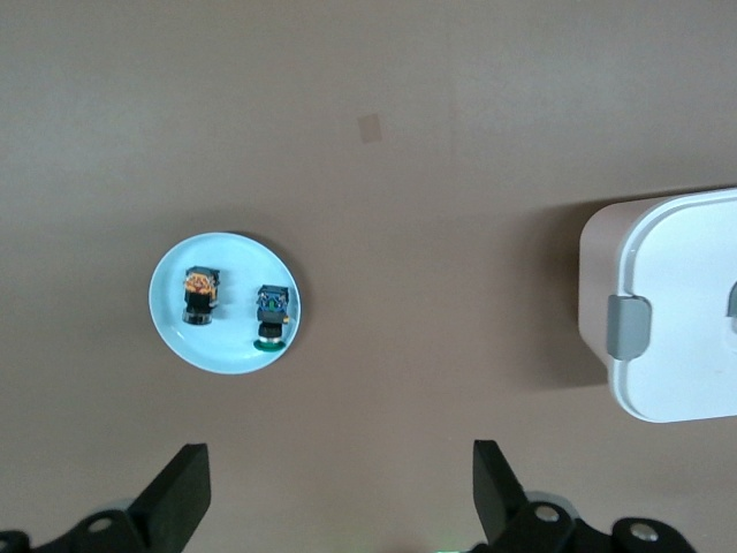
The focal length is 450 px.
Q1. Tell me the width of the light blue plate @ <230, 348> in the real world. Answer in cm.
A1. 18.5 cm

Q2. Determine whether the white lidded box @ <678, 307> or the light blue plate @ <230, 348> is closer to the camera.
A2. The white lidded box

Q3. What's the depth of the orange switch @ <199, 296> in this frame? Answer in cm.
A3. 52.7 cm

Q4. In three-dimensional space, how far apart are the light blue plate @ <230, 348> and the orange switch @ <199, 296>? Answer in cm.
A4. 8.7 cm

